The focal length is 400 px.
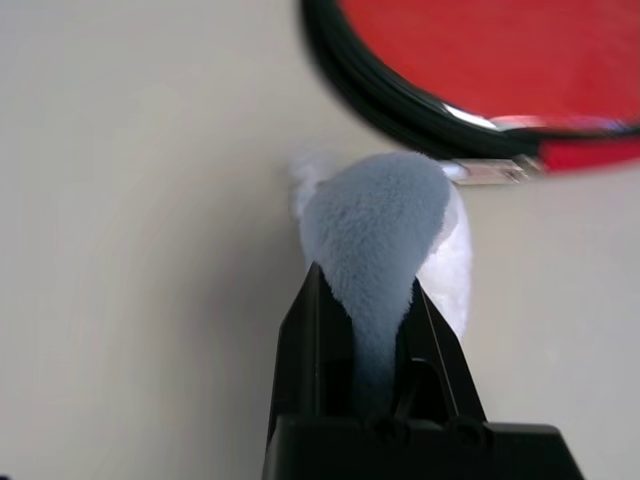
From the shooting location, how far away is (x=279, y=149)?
0.195 meters

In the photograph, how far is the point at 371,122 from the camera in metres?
0.195

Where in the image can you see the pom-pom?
(372, 215)

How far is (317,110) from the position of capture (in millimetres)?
200
